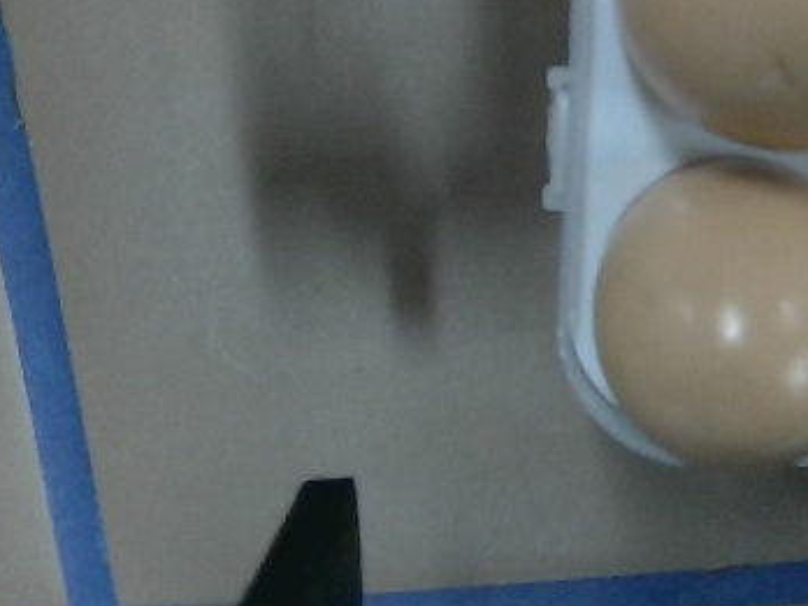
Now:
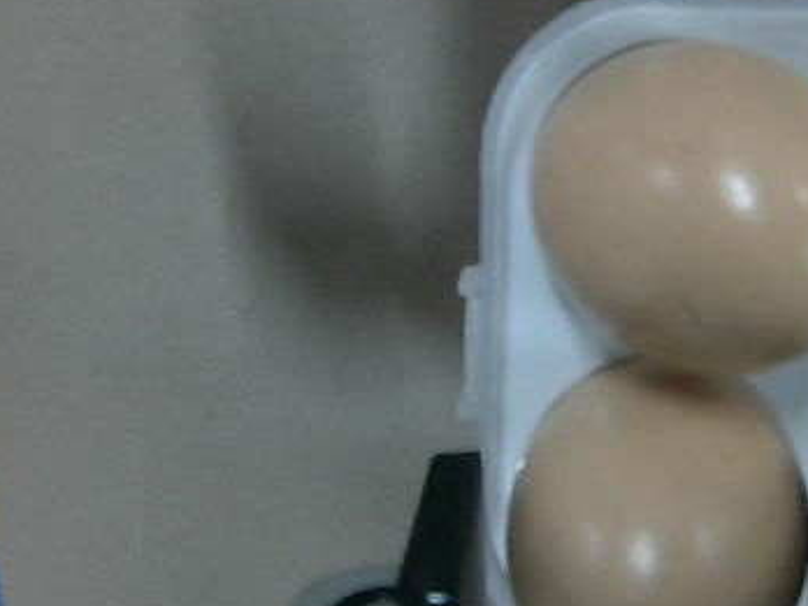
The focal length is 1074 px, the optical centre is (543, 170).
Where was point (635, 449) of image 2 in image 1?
[715, 221]
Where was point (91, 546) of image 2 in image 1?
[167, 353]
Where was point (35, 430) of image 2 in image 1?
[116, 238]
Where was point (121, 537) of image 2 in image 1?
[196, 344]
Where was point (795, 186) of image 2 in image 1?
out of view
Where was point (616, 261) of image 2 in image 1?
[710, 25]
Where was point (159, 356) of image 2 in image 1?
[237, 168]
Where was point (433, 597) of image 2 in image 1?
on the gripper
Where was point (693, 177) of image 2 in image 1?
out of view
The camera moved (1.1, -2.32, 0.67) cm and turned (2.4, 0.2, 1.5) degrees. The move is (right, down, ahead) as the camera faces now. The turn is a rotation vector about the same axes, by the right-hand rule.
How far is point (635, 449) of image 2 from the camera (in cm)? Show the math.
In image 1: (715, 221)
Lens distortion: small
With the camera's turn undone = (715, 221) rotated by (-2.4, -0.2, -1.5) degrees = (713, 262)
Disparity in y = 262 - 449 = -187 px
Pixels from centre = 262 - 170 = 92 px
Depth = (focal length * move down - pixels from centre * move ahead) / disparity = (1074 * (-2.32) - 92 * 0.67) / (-187) = (-2491.68 - 61.64) / (-187) = -2553.32 / (-187) = 13.7 cm
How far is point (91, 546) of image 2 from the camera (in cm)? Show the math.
In image 1: (167, 353)
Lens distortion: small
With the camera's turn undone = (167, 353) rotated by (-2.4, -0.2, -1.5) degrees = (165, 410)
Disparity in y = 410 - 546 = -136 px
Pixels from centre = 410 - 170 = 240 px
Depth = (focal length * move down - pixels from centre * move ahead) / disparity = (1074 * (-2.32) - 240 * 0.67) / (-136) = (-2491.68 - 160.8) / (-136) = -2652.48 / (-136) = 19.5 cm
